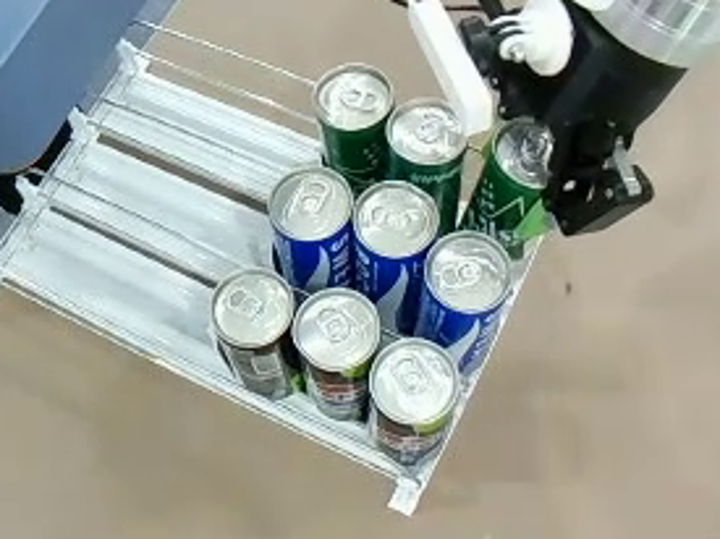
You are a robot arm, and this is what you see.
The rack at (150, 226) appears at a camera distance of 71.1 cm.
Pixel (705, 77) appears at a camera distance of 77.3 cm.
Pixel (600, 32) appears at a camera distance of 43.2 cm.
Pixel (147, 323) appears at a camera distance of 67.8 cm.
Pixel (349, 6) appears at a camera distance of 80.0 cm.
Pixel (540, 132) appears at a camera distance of 55.7 cm.
